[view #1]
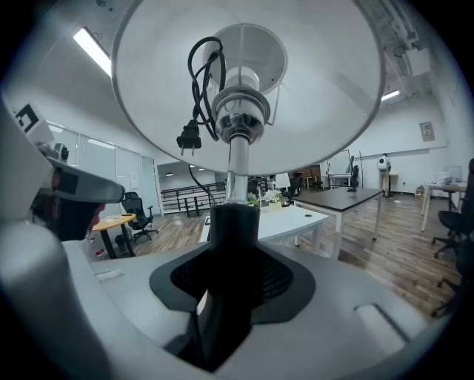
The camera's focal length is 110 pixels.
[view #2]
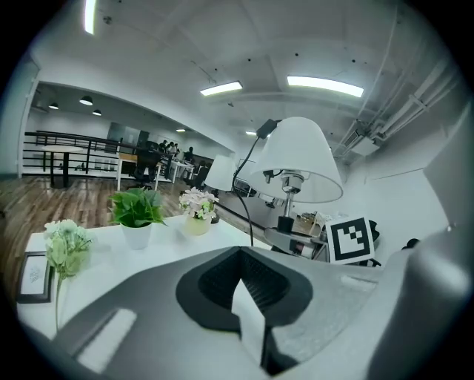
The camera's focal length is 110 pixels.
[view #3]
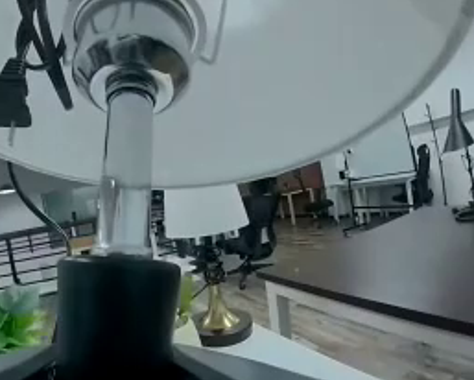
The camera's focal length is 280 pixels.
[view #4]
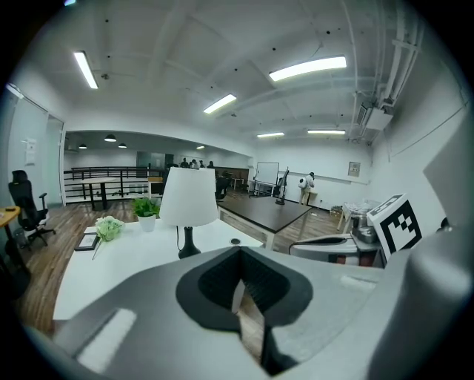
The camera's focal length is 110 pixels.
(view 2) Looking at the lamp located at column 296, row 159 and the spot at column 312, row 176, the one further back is the spot at column 312, row 176.
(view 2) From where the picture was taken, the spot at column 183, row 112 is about 9.9 ft away.
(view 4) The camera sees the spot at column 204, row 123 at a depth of 12.5 ft.
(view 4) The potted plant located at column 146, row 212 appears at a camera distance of 1.5 ft.
